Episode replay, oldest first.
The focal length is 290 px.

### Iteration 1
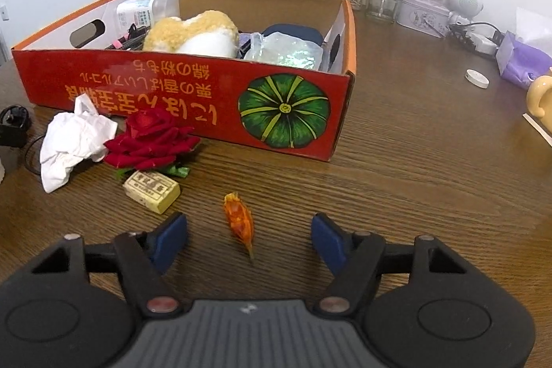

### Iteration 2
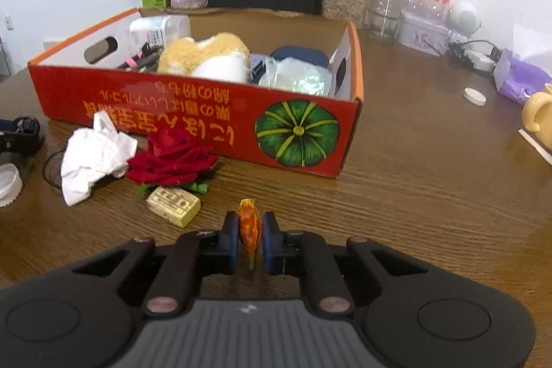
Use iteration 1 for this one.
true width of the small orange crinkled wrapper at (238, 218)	1.4 centimetres
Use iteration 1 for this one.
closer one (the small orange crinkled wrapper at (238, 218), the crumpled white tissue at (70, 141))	the small orange crinkled wrapper
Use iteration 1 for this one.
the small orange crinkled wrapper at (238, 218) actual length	3.8 centimetres
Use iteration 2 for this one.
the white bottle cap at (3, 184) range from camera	19.2 centimetres
